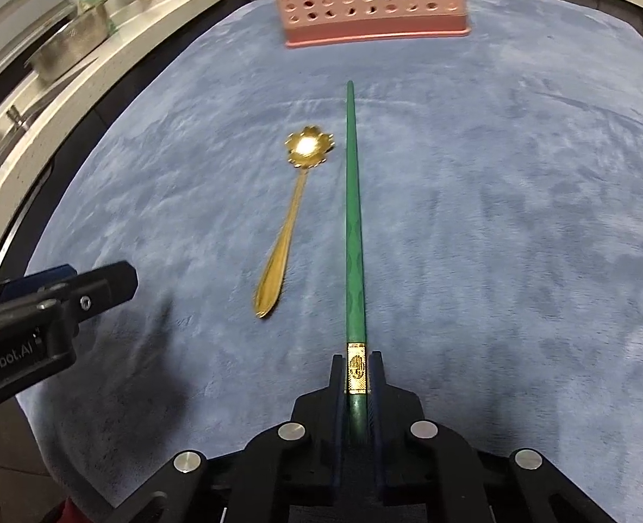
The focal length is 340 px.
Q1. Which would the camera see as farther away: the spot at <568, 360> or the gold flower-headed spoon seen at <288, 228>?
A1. gold flower-headed spoon seen at <288, 228>

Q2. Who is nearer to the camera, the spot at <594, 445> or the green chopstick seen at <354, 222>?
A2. spot at <594, 445>

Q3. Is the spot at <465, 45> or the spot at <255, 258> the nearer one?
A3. spot at <255, 258>

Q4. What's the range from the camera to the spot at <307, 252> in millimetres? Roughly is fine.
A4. 165

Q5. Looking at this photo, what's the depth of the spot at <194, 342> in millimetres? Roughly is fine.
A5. 157

